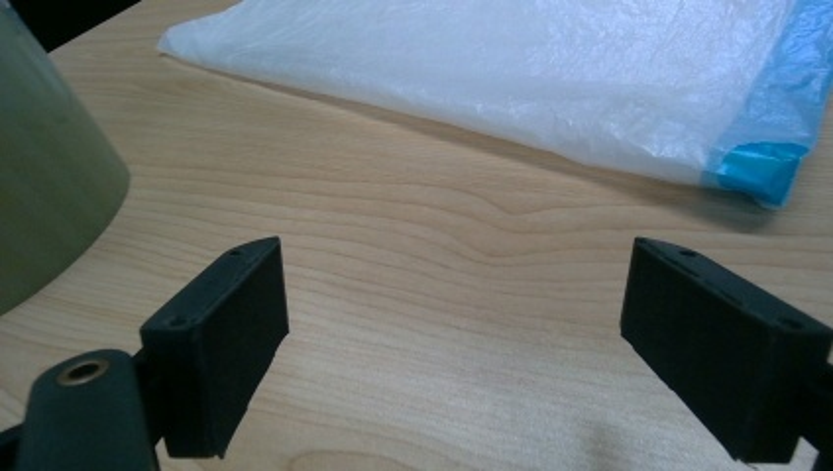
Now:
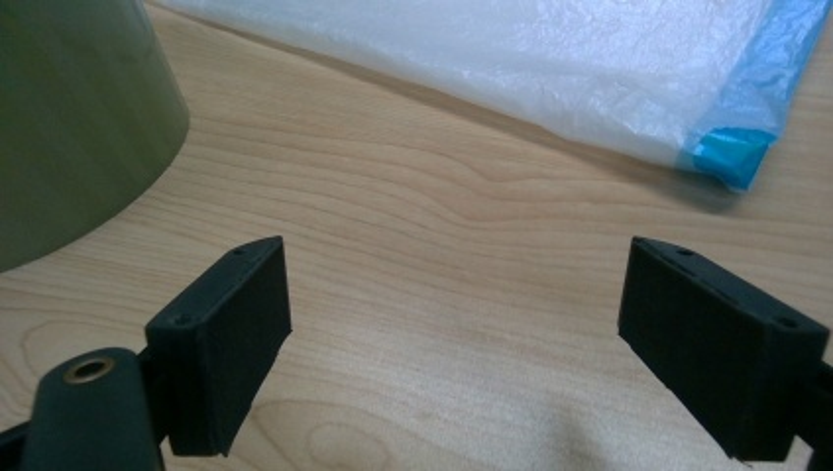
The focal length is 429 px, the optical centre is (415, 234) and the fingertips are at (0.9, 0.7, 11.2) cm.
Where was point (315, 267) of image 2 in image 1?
[341, 314]
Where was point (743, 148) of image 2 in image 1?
[771, 164]
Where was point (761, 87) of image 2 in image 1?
[791, 91]
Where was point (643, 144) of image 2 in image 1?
[663, 166]
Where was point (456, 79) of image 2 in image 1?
[470, 113]
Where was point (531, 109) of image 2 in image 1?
[546, 137]
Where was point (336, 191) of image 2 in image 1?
[359, 235]
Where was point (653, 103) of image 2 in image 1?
[671, 121]
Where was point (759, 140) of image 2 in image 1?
[788, 154]
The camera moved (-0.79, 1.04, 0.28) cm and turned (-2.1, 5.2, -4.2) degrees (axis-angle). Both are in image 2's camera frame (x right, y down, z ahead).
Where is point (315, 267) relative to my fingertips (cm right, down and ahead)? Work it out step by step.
Same point in image 1: (341, 314)
Lens distortion: small
Without the rotation = (341, 314) rotated by (2.1, -5.2, 4.2) degrees = (296, 292)
Shift in y = 292 - 267 = 25 px
Pixels from centre = 292 - 234 = 58 px
Depth = (focal length · move down - pixels from centre · move ahead) / shift = (429 · 1.04 - 58 · 0.28) / 25 = (446.16 - 16.24) / 25 = 429.92 / 25 = 17.2 cm
Right of the camera = (x - centre x) · depth / focal length = (315 - 415) · 17.2 / 429 = -4.0 cm
Down from the camera = (y - centre y) · depth / focal length = (267 - 234) · 17.2 / 429 = 1.3 cm
From the fingertips = (right, down, depth) - fingertips = (-4.0, 1.3, 17.2) - (0.9, 0.7, 11.2) = (-4.9, 0.6, 6.0) cm
Would closing now pinch that exact spot? no
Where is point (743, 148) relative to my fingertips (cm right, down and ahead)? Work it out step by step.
Same point in image 1: (771, 164)
Lens distortion: small
Without the rotation = (771, 164) rotated by (2.1, -5.2, 4.2) degrees = (716, 176)
Shift in y = 176 - 148 = 28 px
Pixels from centre = 176 - 234 = -58 px
Depth = (focal length · move down - pixels from centre · move ahead) / shift = (429 · 1.04 - (-58) · 0.28) / 28 = (446.16 - (-16.24)) / 28 = 462.4 / 28 = 16.5 cm
Right of the camera ≈ 12.8 cm
Down from the camera ≈ -3.4 cm
From the fingertips = (right, down, depth) - fingertips = (12.8, -3.4, 16.5) - (0.9, 0.7, 11.2) = (11.9, -4.1, 5.3) cm
Would closing now pinch that exact spot? no
